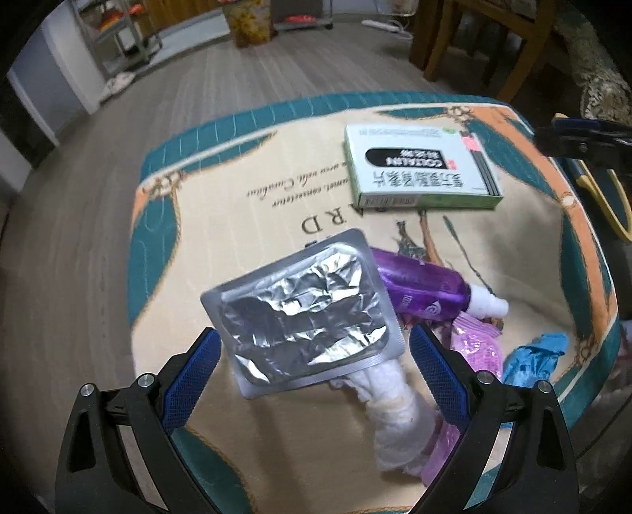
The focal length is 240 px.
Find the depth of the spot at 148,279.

Estimated at 15.1 cm.

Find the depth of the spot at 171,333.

Estimated at 13.7 cm.

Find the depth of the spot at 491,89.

Estimated at 65.1 cm.

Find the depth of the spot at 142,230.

Estimated at 16.7 cm.

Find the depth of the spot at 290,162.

Estimated at 18.4 cm.

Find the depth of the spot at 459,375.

Estimated at 6.8 cm.

